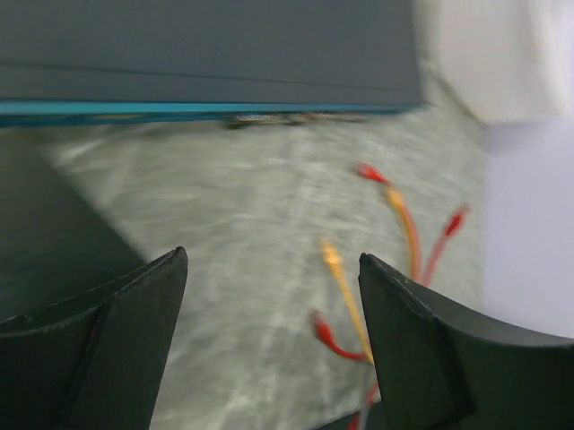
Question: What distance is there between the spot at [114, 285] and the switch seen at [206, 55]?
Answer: 16.2 cm

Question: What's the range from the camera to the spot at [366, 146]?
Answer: 41.8 cm

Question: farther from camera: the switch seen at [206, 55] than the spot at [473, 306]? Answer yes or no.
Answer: no

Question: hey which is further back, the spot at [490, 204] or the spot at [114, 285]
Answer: the spot at [490, 204]

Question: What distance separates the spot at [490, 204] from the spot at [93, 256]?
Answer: 79.3 cm

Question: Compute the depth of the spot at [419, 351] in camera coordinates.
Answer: 8.2 cm

